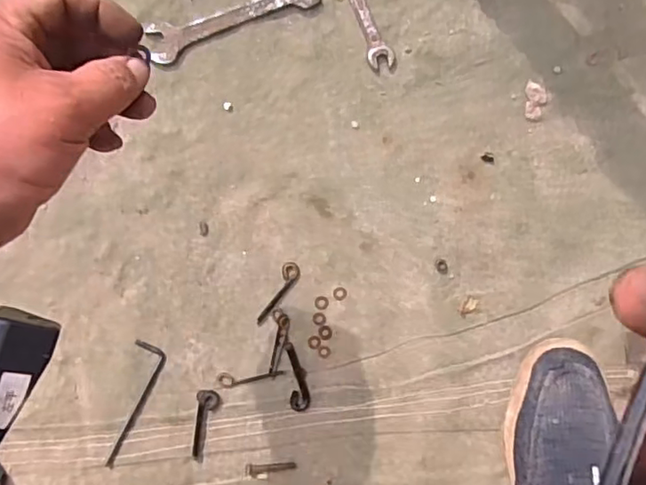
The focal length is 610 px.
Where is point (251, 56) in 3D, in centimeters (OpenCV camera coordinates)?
(-5.9, -15.5, 49.8)

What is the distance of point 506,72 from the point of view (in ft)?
1.75

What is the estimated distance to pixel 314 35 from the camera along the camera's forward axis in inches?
19.97

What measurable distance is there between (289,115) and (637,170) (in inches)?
12.69

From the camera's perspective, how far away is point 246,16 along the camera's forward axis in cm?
49.4

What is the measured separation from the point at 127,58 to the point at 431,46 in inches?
12.21

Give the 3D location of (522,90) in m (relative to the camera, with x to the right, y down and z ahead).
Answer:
(0.175, -0.135, 0.538)

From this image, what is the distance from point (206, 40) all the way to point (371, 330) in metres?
0.29

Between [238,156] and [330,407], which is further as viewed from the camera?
[330,407]

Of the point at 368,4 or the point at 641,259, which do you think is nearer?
the point at 368,4

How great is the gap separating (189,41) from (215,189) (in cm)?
12.3

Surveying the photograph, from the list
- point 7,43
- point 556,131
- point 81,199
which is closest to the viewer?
point 7,43

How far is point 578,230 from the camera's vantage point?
56.6cm

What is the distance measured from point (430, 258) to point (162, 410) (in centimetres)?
27.4

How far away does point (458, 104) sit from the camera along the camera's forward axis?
1.739ft

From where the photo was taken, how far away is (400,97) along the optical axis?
1.728 feet

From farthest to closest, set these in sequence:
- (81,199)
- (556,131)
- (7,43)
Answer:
(556,131)
(81,199)
(7,43)

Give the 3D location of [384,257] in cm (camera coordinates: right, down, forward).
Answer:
(5.5, 1.3, 54.6)

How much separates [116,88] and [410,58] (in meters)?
0.31

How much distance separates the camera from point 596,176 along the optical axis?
56.3cm

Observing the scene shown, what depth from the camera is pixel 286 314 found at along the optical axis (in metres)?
0.54

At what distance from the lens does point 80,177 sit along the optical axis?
494 mm

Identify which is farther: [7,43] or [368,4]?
[368,4]
